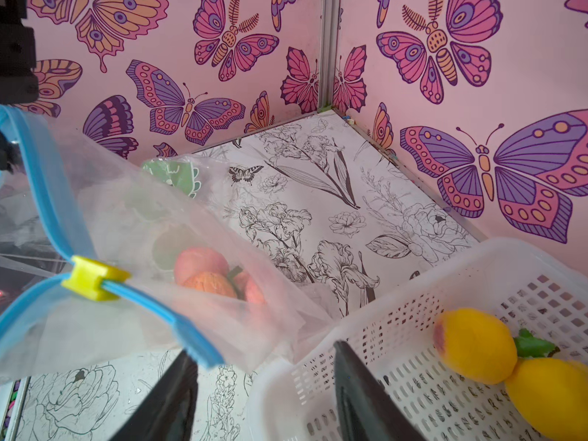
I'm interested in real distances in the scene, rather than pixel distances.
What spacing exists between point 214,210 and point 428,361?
0.414 metres

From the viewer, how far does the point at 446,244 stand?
0.438 meters

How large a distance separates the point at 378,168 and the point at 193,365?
1.770 ft

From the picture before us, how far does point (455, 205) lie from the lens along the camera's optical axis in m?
0.503

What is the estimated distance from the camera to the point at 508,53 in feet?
1.177

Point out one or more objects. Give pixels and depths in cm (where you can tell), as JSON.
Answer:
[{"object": "white perforated basket", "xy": [491, 259], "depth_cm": 31.7}, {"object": "orange-pink peach", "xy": [203, 263]}, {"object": "yellow slider", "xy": [92, 282]}]

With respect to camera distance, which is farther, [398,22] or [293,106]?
[293,106]

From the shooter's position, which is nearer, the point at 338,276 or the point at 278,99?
the point at 338,276

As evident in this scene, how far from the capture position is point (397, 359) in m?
0.329

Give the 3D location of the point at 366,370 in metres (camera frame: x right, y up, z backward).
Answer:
(0.022, -0.044, -0.082)

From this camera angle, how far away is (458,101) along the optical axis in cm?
43.7

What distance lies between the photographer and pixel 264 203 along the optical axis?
51.1 centimetres

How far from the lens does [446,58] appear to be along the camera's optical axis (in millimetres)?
430

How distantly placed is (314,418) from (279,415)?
0.073 meters

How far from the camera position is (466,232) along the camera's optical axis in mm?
452

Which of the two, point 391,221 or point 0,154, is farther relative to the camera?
point 391,221

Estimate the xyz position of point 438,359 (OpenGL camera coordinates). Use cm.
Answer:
(17.4, -15.8, -33.1)

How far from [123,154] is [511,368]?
0.828m
